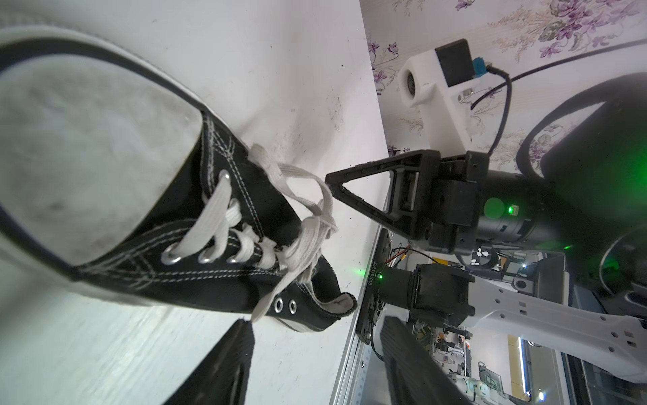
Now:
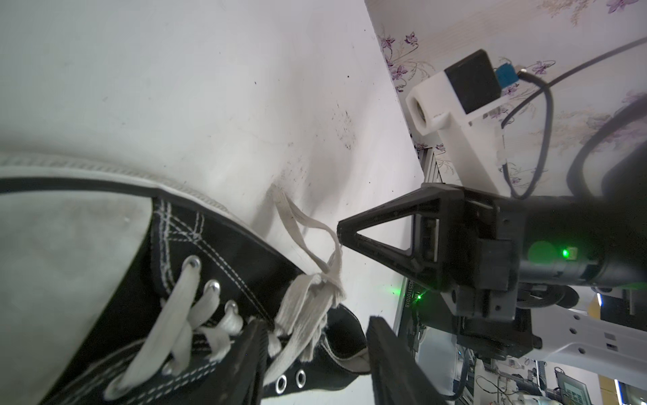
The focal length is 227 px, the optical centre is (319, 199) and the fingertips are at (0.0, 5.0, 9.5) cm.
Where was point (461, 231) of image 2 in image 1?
[436, 183]
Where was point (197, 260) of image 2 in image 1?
[228, 176]
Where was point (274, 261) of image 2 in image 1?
[278, 199]
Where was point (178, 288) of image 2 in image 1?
[219, 189]
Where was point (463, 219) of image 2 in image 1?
[438, 174]
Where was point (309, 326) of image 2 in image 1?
[310, 253]
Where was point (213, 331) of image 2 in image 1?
[242, 234]
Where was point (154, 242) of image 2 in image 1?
[204, 144]
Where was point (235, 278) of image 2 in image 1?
[250, 205]
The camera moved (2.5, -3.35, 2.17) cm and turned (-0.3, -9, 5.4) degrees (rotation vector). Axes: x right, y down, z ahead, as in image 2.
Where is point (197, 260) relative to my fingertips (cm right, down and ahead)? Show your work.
Match in image 1: (228, 176)
Lens distortion: small
Without the rotation = (228, 176) rotated by (0.3, 9, -5.4) degrees = (265, 183)
Parallax in y = 183 - 260 = -77 px
Pixels from centre = 183 - 199 = -16 px
Depth = (focal length · move down - pixels from centre · move ahead) / parallax = (227 · (-3.35) - (-16) · 2.17) / (-77) = (-760.45 - (-34.72)) / (-77) = -725.73 / (-77) = 9.4 cm
Right of the camera = (x - centre x) · depth / focal length = (197 - 319) · 9.4 / 227 = -5.1 cm
Down from the camera = (y - centre y) · depth / focal length = (260 - 199) · 9.4 / 227 = 2.5 cm
From the fingertips = (right, down, depth) - fingertips = (-5.1, 2.5, 9.4) - (0.0, 5.0, 9.5) = (-5.1, -2.5, -0.1) cm
Is that point where the fingertips would close? no
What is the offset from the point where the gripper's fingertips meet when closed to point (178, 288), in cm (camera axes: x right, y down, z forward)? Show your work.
Match in image 1: (219, 189)
Lens distortion: small
Without the rotation = (219, 189) rotated by (0.3, 9, -5.4) degrees = (259, 196)
Parallax in y = 196 - 288 = -92 px
Pixels from centre = 196 - 199 = -3 px
Depth = (focal length · move down - pixels from centre · move ahead) / parallax = (227 · (-3.35) - (-3) · 2.17) / (-92) = (-760.45 - (-6.51)) / (-92) = -753.94 / (-92) = 8.2 cm
Right of the camera ≈ -5.1 cm
Down from the camera ≈ 3.0 cm
From the fingertips = (right, down, depth) - fingertips = (-5.1, 3.0, 8.2) - (0.0, 5.0, 9.5) = (-5.1, -2.0, -1.3) cm
Is that point where the fingertips would close? no
